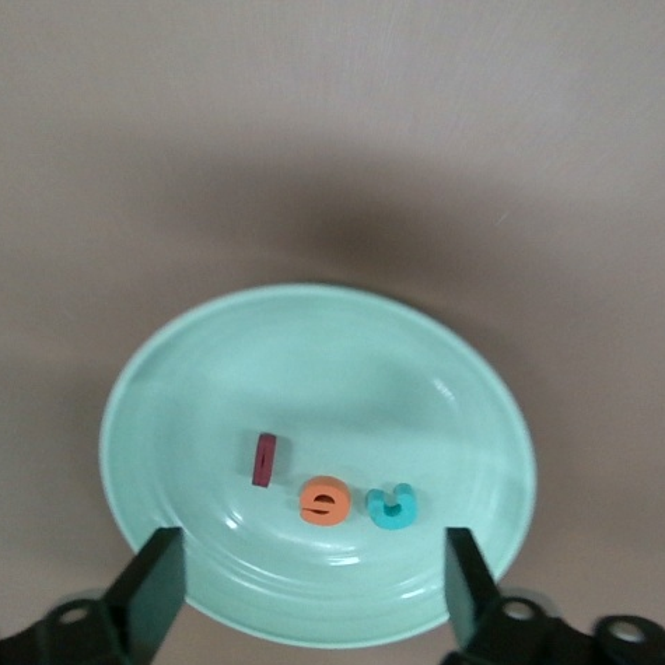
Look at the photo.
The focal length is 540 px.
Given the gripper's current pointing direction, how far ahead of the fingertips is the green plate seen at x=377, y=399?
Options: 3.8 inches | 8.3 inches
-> 3.8 inches
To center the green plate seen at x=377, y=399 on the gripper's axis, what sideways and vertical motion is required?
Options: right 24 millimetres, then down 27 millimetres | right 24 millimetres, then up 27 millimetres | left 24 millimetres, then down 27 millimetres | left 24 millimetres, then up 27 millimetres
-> right 24 millimetres, then up 27 millimetres
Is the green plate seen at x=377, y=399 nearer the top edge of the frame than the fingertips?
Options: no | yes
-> yes
